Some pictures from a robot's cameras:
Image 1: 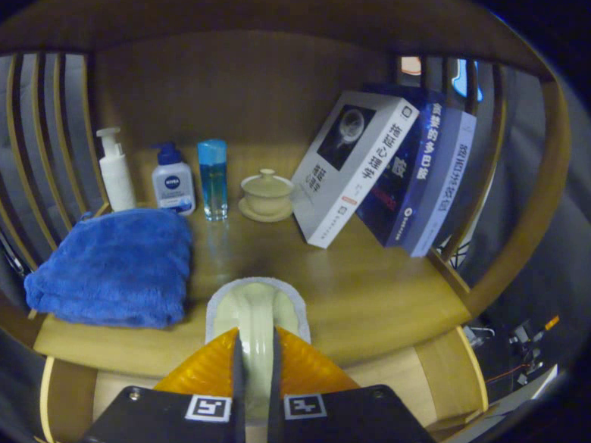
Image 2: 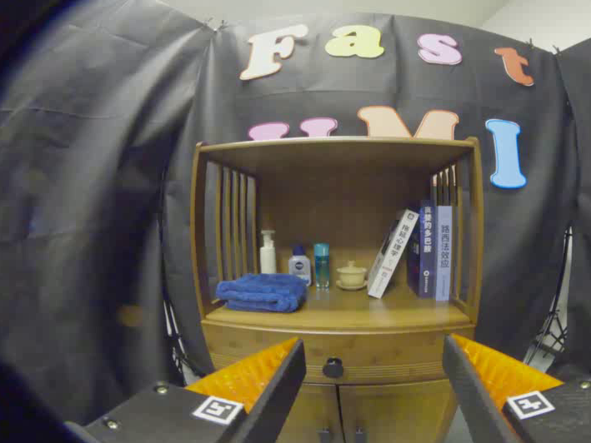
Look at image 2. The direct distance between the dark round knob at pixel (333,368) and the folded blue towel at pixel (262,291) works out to 8.9 inches.
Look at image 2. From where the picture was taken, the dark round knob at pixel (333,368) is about 16.6 inches away.
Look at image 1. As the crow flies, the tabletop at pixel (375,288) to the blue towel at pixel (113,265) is 11.5 inches.
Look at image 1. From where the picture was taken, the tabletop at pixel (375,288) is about 11.2 inches away.
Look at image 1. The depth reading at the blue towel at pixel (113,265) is 7.4 inches.
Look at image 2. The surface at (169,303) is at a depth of 36.2 inches.
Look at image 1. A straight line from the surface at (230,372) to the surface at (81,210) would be 14.5 inches long.
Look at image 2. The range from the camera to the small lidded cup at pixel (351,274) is 27.0 inches.
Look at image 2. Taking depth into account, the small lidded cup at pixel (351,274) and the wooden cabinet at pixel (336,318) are 8.2 inches apart.
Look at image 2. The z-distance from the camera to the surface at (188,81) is 36.1 inches.
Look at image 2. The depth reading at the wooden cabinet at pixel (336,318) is 19.6 inches.
